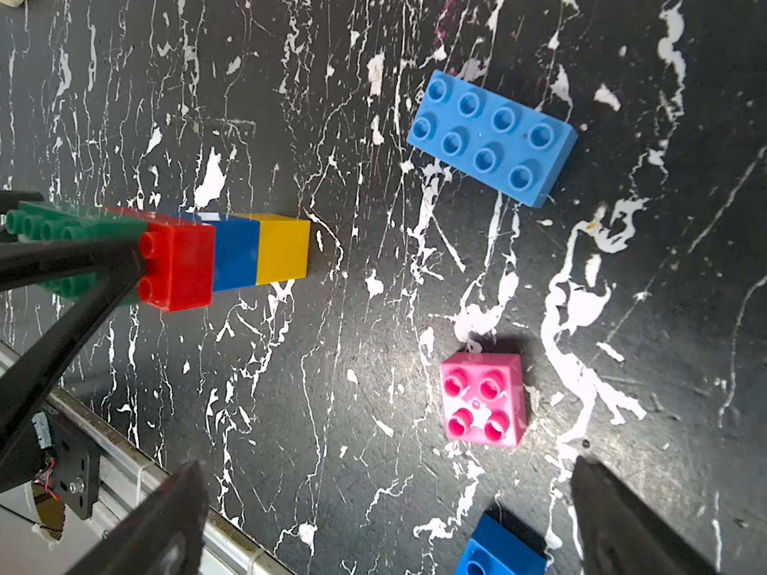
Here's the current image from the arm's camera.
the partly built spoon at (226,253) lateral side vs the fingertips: Left
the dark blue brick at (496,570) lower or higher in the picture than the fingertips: Lower
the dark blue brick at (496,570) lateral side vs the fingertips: Right
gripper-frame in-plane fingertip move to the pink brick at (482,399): 3.6 centimeters to the right, 4.6 centimeters down
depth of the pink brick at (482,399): 17.6 centimeters
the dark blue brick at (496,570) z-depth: 17.7 centimeters
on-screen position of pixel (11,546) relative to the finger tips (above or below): Below
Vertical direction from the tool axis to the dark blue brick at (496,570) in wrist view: Down
